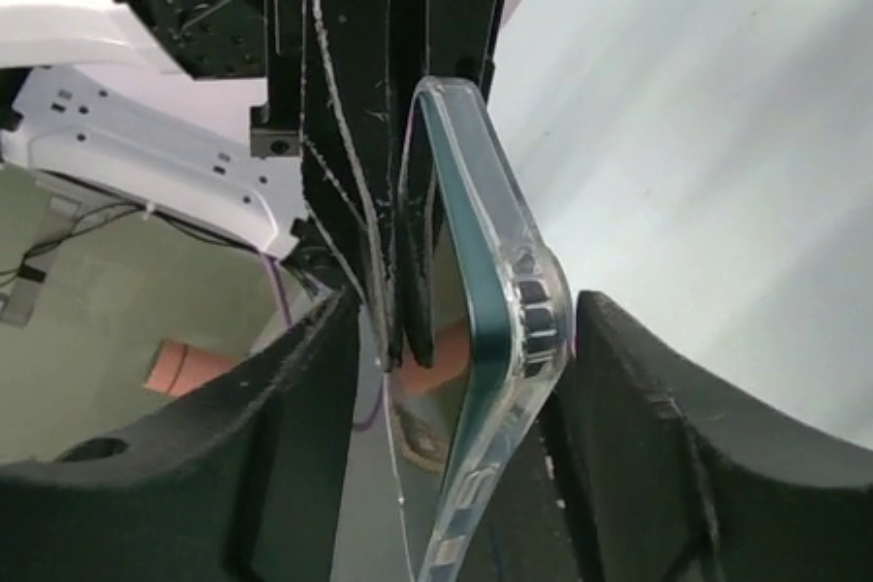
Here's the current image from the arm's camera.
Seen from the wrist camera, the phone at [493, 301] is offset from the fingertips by 0.005 m to the right.
